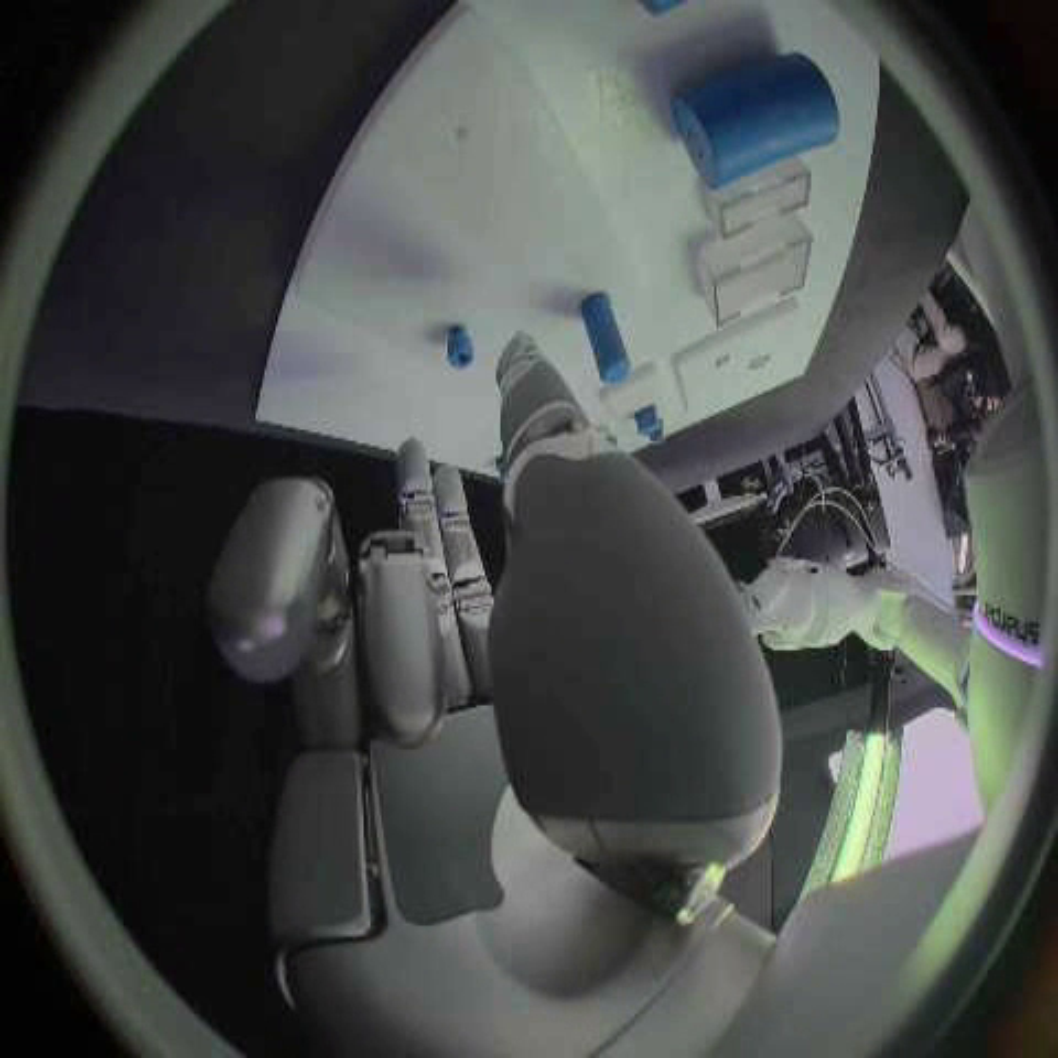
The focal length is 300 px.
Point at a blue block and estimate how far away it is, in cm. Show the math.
Position in the image: (611, 358)
Edges: (591, 297), (618, 381)
Apparent size = √((618 - 591)² + (381 - 297)²) = 88 px
Real size ≈ 4.0 cm
Distance = focal length · real size / apparent size = 300 · 4.0 / 88 = 13.6 cm
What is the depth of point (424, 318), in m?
0.13
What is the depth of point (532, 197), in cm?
9.1
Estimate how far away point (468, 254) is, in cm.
10.9
